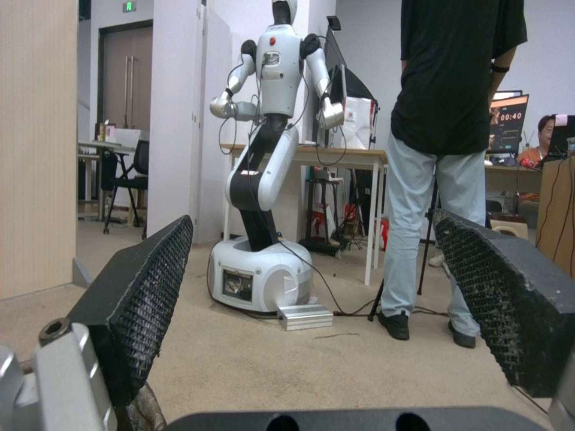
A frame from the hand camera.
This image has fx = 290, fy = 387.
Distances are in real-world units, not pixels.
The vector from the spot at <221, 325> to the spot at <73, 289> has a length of 76 cm.
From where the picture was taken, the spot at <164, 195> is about 241 cm away.
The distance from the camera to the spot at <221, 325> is 121 cm.
